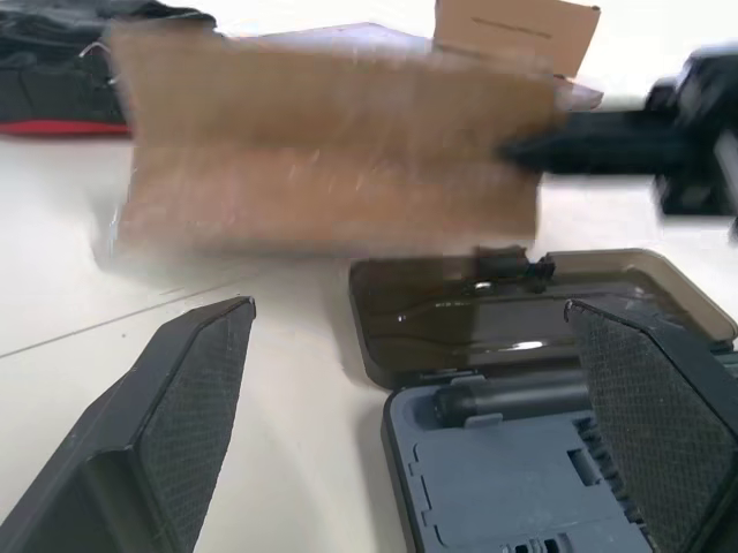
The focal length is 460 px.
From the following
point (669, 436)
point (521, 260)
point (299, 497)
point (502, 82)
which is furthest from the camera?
point (521, 260)

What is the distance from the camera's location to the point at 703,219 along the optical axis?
0.618 feet

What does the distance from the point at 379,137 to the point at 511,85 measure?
61 mm

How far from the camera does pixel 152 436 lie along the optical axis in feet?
0.19

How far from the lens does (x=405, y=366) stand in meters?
0.20

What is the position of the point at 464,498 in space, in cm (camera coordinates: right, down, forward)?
(3.1, 7.4, 15.2)

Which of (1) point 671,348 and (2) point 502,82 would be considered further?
(2) point 502,82

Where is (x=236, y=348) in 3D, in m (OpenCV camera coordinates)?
(-0.027, 0.014, 0.091)

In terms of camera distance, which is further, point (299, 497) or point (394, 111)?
point (394, 111)

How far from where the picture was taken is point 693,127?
17.3 cm

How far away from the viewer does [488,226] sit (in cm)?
21.8

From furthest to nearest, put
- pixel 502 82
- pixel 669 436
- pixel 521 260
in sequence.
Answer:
1. pixel 521 260
2. pixel 502 82
3. pixel 669 436

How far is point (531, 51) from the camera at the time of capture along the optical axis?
0.61 meters

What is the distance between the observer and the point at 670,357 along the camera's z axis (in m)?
0.07

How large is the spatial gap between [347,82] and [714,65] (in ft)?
0.46

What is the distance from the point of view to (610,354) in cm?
8.4

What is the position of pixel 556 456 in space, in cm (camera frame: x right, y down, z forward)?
(6.7, 6.5, 16.4)

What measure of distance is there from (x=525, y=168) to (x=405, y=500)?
0.494 feet

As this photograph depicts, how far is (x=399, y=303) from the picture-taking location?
0.23 metres

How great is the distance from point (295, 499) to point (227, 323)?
9.5 centimetres

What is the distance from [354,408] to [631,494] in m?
0.12

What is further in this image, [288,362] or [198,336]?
[288,362]

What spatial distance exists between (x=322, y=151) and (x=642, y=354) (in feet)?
0.57
